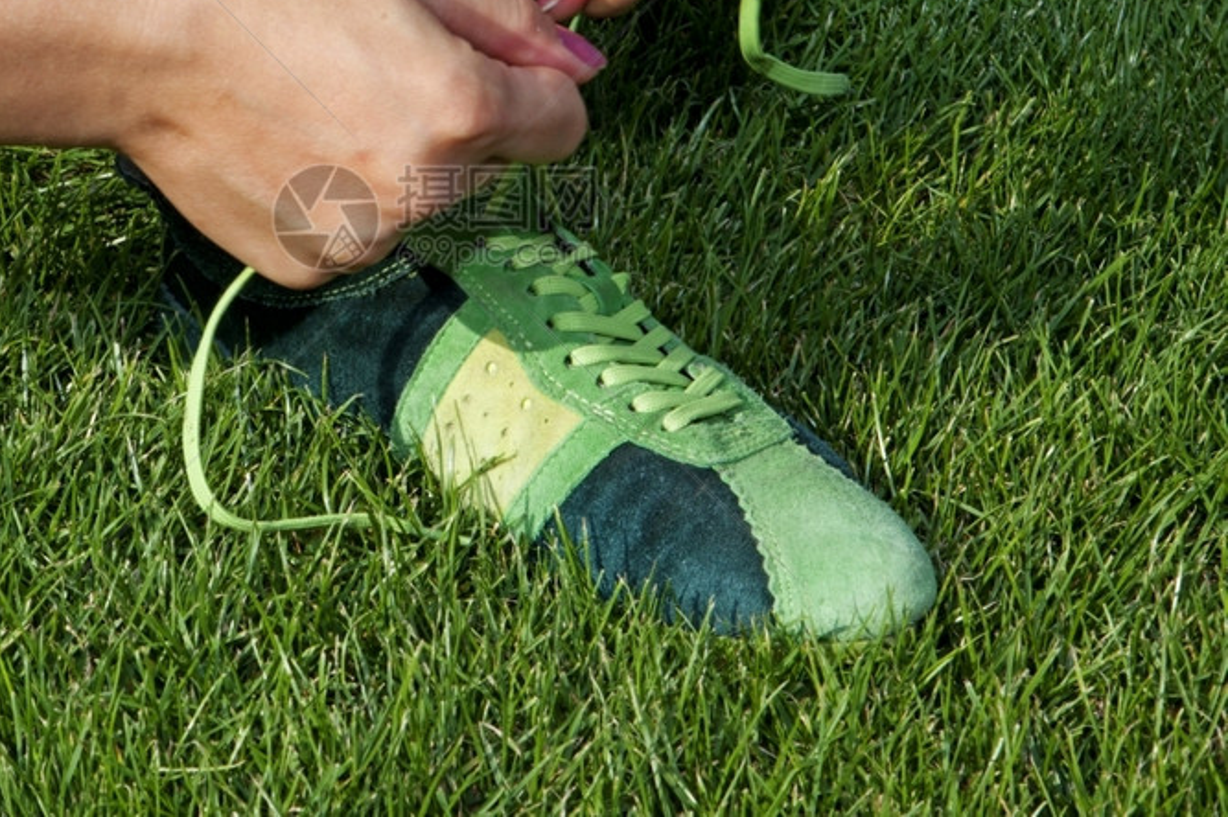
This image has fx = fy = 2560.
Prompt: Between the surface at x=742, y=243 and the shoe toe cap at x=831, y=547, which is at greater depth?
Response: The surface at x=742, y=243

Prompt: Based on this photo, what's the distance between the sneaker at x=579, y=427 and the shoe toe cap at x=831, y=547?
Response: About 78 mm

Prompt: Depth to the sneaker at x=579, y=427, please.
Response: About 685 mm

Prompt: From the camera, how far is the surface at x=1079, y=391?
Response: About 715 mm

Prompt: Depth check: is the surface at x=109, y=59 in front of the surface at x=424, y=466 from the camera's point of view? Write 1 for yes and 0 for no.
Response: 1

